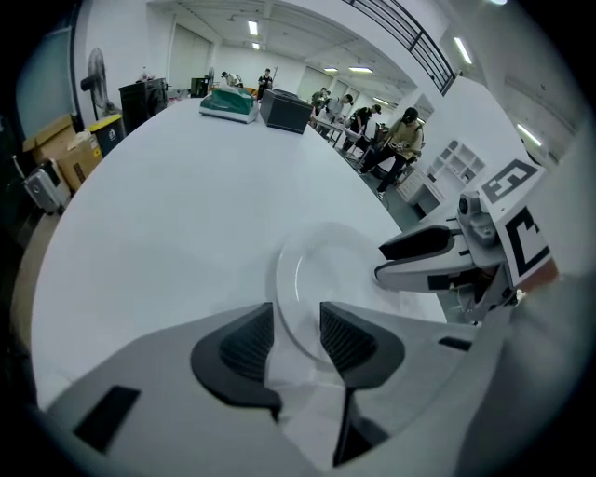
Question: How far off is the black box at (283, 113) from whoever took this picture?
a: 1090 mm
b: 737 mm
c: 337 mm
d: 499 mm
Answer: c: 337 mm

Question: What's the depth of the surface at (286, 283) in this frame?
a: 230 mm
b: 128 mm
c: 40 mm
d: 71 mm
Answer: b: 128 mm

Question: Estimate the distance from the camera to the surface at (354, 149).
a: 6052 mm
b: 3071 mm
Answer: b: 3071 mm

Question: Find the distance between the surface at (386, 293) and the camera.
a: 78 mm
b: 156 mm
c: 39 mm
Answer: b: 156 mm

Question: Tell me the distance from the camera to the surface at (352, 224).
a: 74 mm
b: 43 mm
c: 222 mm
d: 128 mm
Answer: c: 222 mm

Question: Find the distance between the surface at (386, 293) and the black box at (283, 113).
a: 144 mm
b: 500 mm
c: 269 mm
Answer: b: 500 mm

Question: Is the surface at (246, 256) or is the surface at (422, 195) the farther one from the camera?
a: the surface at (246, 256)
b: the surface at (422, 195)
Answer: b: the surface at (422, 195)

